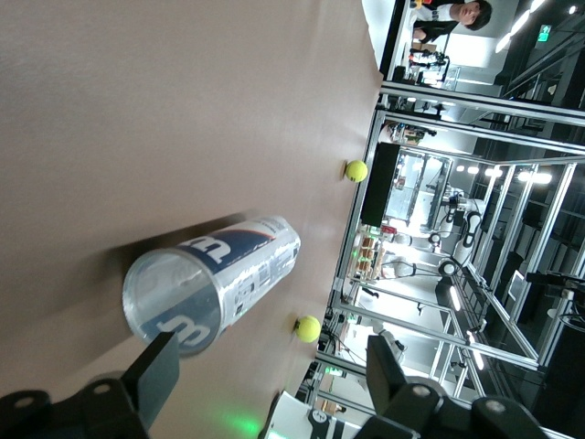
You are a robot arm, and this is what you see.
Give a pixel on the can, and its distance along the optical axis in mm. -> (215,284), 231 mm
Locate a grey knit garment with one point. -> I can't answer that: there isn't a grey knit garment in the photo.
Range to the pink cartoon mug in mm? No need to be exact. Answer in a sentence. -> I can't answer that: there isn't a pink cartoon mug in the photo.
